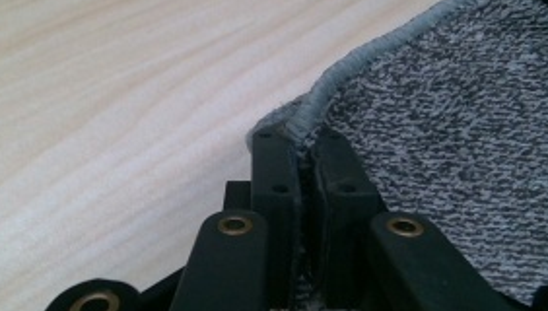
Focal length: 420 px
How far from the camera would you say the surface at 304,150 is in millimetres? Format: JSON
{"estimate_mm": 98}
the surface at 391,96 or the surface at 288,67 nearer to camera
Format: JSON
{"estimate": "surface at 391,96"}
How far away does the surface at 171,20 sit from the point where this was shot in millimetres? Format: JSON
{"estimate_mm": 184}
depth from camera for the surface at 403,113
Answer in millimetres. Format: JSON
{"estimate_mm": 102}
Between the surface at 171,20 and the surface at 304,150, what's the distance in millimetres? Format: JSON
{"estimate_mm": 116}
Based on this photo, what's the distance between the surface at 403,113 and the surface at 391,96 in millimetres? Format: JSON
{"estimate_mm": 5}
which is deeper the surface at 8,261 or the surface at 179,47
Format: JSON
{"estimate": "surface at 179,47"}
